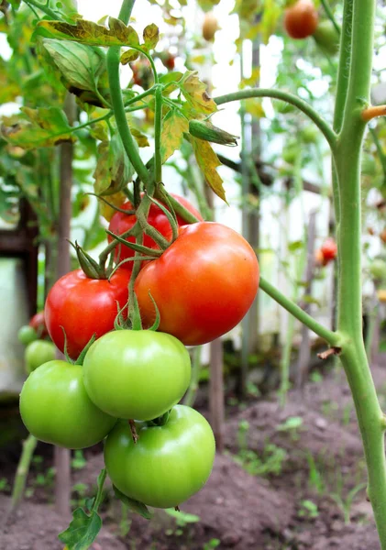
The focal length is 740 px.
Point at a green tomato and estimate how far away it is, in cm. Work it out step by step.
Position in the image: (161, 458)
Opposite edges: (109, 476), (214, 441)
Size in pixels = sqrt((214 - 109)^2 + (476 - 441)^2) = 111 px
True size ≈ 6.3 cm
Depth = focal length * true size / size in pixels = 740 * 6.3 / 111 = 42.0 cm
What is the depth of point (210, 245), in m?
0.430
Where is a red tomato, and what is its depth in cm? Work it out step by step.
Position in the image: (200, 283)
Opposite edges: (146, 325), (245, 240)
Size in pixels = sqrt((245 - 146)^2 + (325 - 240)^2) = 130 px
True size ≈ 7.5 cm
Depth = focal length * true size / size in pixels = 740 * 7.5 / 130 = 42.7 cm
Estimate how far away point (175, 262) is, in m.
0.423
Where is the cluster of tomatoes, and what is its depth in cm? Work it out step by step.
Position in the image: (141, 357)
Opposite edges: (108, 473), (193, 209)
Size in pixels = sqrt((193 - 108)^2 + (473 - 209)^2) = 277 px
True size ≈ 15.9 cm
Depth = focal length * true size / size in pixels = 740 * 15.9 / 277 = 42.5 cm
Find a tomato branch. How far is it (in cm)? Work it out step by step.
Position in the image: (288, 100)
Opposite edges: (215, 97), (336, 134)
Size in pixels = sqrt((336 - 215)^2 + (134 - 97)^2) = 127 px
True size ≈ 9.1 cm
Depth = focal length * true size / size in pixels = 740 * 9.1 / 127 = 53.0 cm
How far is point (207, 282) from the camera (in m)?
0.422
